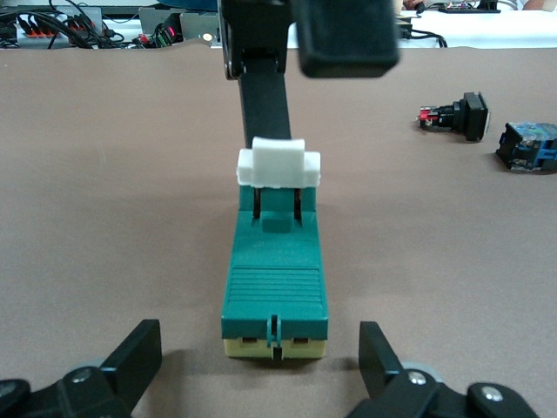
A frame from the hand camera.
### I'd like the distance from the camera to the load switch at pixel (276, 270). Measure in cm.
about 15.1 cm

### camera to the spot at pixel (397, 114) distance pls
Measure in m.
about 0.385 m

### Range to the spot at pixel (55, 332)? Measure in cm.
about 15.8 cm

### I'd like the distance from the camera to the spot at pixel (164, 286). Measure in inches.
about 7.1 in

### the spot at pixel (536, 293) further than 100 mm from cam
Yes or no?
yes

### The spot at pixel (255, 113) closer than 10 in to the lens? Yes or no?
yes

